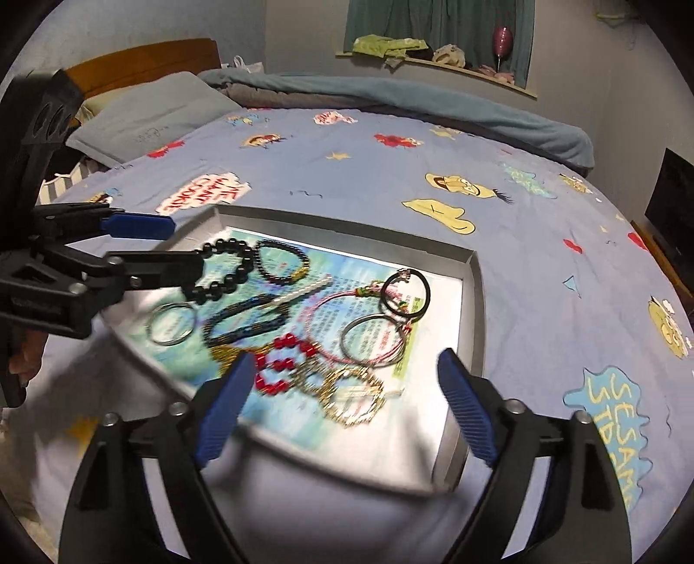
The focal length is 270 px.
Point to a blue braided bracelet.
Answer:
(260, 328)

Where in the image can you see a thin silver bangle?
(171, 339)

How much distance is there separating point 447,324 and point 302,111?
3.164ft

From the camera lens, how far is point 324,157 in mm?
484

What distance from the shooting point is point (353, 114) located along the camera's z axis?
0.825 metres

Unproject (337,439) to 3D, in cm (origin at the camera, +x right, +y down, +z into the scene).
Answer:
(-0.3, 8.9, 13.5)

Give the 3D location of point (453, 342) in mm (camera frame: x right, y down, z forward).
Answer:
(82, 43, 183)

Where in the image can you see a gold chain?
[360,412]

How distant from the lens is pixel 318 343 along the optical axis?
18.7 cm

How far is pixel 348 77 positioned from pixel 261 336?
113.9 cm

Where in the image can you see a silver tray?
(347, 221)

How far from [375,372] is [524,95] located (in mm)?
2341

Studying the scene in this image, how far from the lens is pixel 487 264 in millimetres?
253

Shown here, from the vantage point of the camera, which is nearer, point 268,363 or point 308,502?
point 308,502

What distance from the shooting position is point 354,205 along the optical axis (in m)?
0.333

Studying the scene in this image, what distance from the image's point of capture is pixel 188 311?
0.205 metres

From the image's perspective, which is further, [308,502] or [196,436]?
[308,502]

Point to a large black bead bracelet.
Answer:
(243, 256)

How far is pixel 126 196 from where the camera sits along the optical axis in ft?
1.261

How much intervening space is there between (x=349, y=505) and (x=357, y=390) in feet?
0.244

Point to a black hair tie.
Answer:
(423, 278)

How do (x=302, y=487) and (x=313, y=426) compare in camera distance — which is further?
(x=313, y=426)

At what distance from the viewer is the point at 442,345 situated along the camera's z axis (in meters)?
0.182
